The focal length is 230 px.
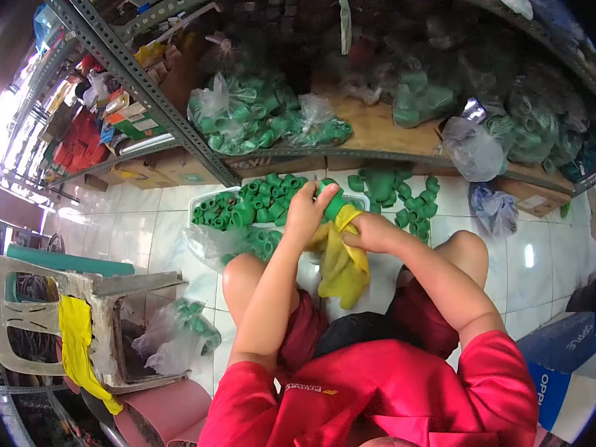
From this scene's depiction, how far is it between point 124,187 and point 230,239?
105.8 centimetres

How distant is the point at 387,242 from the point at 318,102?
0.415 m

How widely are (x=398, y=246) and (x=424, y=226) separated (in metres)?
0.491

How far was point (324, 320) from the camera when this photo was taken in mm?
465

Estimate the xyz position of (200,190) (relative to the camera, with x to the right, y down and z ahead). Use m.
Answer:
(-0.464, -0.158, 1.024)

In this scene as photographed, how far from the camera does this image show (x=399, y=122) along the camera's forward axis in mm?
585

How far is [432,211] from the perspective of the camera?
0.763 meters

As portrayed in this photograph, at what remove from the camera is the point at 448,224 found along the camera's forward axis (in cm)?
79.6

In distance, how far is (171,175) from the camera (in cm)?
93.6

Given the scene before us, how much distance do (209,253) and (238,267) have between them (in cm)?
19.0

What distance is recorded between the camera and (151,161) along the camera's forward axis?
2.616ft

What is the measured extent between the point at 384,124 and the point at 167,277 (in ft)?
3.075

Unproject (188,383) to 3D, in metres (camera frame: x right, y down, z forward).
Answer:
(-0.499, 0.734, 0.773)

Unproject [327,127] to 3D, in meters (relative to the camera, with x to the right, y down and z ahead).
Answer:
(0.078, -0.254, 0.564)

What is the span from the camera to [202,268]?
0.917 m

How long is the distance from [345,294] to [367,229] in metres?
0.244

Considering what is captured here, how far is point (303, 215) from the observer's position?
37.8 cm

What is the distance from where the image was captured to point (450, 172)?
77.2cm
